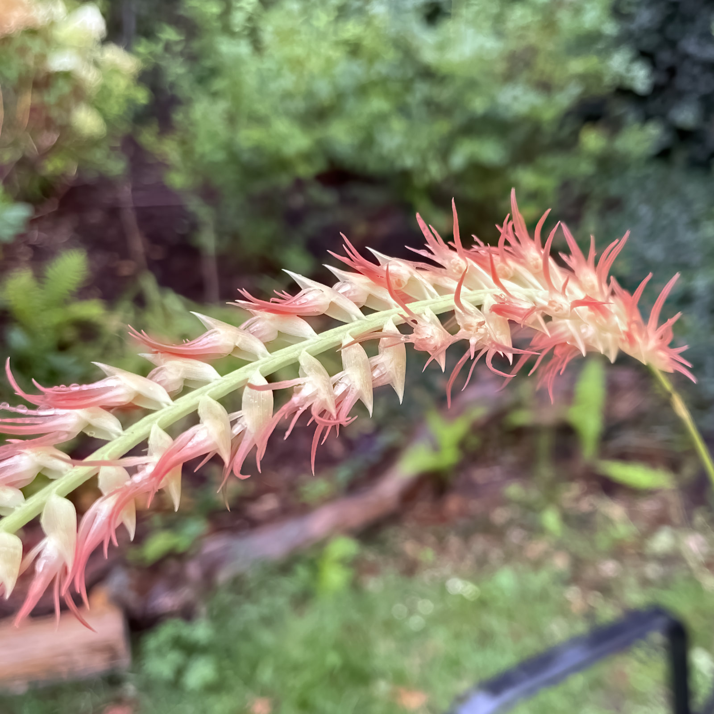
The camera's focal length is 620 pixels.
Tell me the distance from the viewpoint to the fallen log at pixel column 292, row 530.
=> Depth: 128cm.
